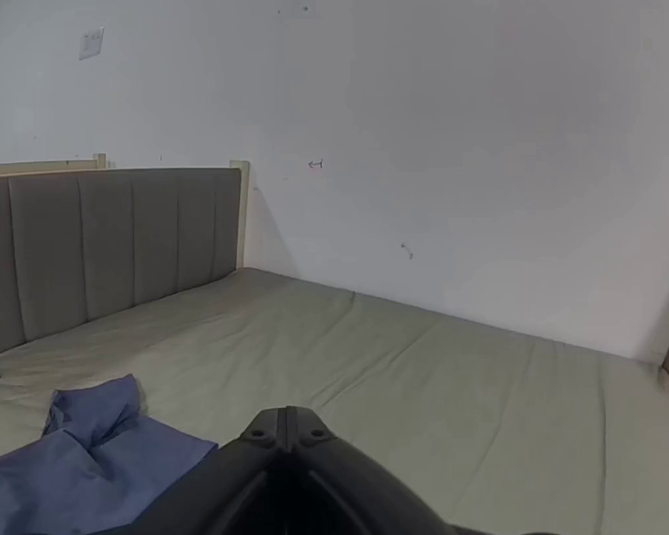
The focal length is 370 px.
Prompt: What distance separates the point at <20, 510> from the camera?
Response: 25.4 cm

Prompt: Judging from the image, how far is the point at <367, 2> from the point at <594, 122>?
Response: 76.3 cm

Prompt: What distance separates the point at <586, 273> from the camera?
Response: 93.2 cm

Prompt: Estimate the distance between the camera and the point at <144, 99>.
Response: 136.6 cm

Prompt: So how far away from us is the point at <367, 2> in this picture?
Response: 97.8 cm

